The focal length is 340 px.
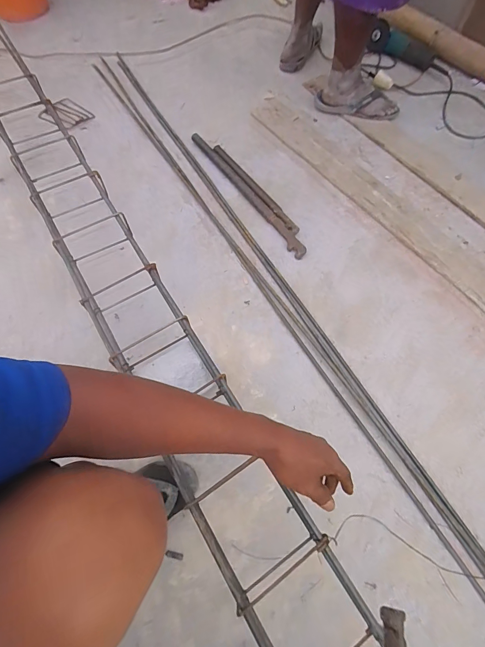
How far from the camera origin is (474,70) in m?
1.25

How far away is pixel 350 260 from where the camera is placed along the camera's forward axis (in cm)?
93.3

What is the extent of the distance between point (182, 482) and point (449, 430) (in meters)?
0.59

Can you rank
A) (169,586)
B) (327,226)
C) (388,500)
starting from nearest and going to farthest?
(169,586) < (388,500) < (327,226)

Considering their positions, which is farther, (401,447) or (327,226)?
(327,226)

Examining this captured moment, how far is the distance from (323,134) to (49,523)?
1309mm

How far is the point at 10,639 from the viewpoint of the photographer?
200 mm

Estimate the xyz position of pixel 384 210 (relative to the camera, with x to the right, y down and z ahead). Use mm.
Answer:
(415, -329, 993)

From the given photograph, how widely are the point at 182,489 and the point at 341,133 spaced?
120.5 cm

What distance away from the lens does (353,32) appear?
1.00 metres

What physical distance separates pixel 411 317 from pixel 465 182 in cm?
53.1

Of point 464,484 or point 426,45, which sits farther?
point 426,45

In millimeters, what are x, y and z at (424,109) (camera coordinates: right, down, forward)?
(664, -779, 1245)

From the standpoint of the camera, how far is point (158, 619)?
1.975 feet

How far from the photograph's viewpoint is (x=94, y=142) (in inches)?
47.00

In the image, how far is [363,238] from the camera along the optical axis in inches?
38.26

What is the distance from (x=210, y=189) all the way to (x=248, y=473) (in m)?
0.83

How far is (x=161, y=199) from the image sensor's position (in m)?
1.06

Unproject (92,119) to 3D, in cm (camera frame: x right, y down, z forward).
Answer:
(-53.4, -72.9, 121.4)

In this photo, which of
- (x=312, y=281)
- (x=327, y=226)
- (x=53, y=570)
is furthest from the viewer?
(x=327, y=226)

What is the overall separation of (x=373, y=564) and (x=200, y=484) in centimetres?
35.0

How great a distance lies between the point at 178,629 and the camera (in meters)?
0.60

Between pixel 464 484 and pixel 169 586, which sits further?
pixel 464 484
